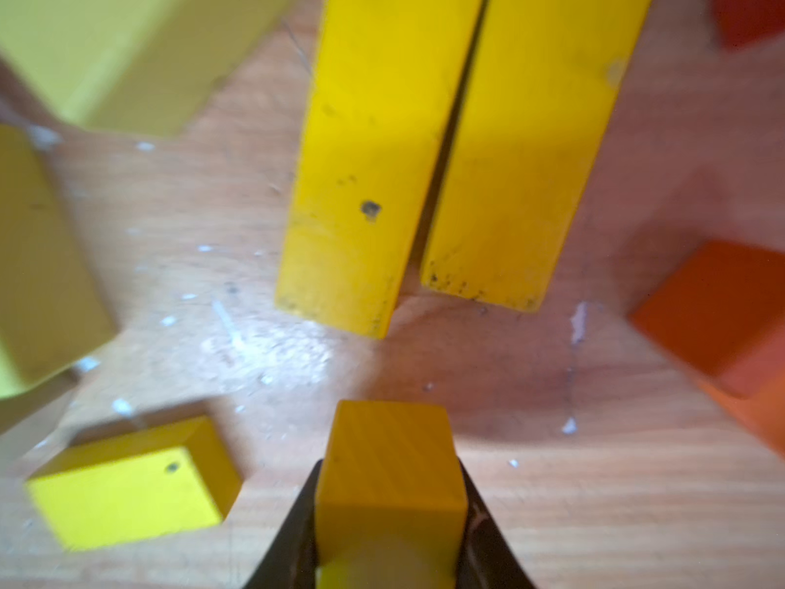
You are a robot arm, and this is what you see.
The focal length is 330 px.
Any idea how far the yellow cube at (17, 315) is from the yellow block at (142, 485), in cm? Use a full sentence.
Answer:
Taking depth into account, the yellow cube at (17, 315) and the yellow block at (142, 485) are 5.9 centimetres apart.
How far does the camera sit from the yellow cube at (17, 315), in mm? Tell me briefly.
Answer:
The depth of the yellow cube at (17, 315) is 80 millimetres.
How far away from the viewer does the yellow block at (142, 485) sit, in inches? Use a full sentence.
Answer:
The yellow block at (142, 485) lies at roughly 4.1 inches from the camera.
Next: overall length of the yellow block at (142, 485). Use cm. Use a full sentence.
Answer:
The span of the yellow block at (142, 485) along its longest direction is 6.4 centimetres.
